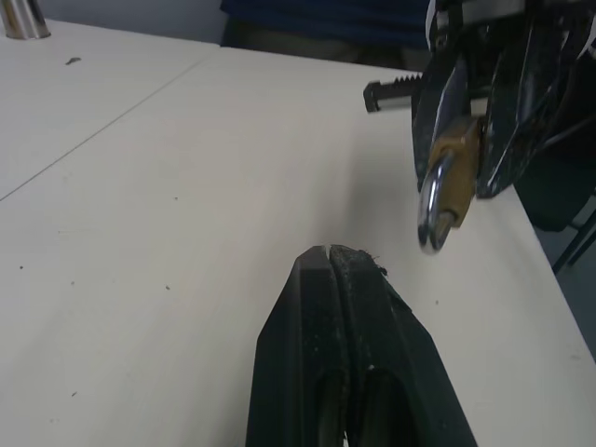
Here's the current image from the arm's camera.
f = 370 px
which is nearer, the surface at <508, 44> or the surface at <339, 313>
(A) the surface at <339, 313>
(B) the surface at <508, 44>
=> A
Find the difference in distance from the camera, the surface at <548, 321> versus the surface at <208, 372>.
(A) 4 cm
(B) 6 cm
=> A
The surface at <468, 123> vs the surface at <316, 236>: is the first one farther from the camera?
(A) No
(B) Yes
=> A
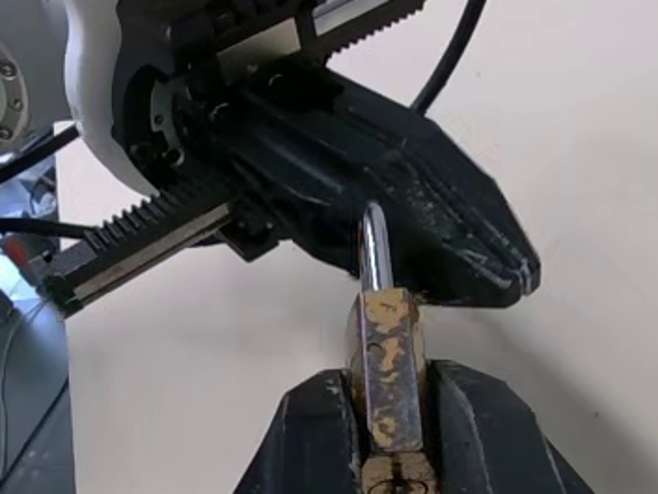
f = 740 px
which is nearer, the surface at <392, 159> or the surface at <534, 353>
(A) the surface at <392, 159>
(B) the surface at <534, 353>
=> A
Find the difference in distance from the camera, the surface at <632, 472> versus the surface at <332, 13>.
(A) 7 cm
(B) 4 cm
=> B
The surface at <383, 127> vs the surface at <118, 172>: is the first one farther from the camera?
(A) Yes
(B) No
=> B
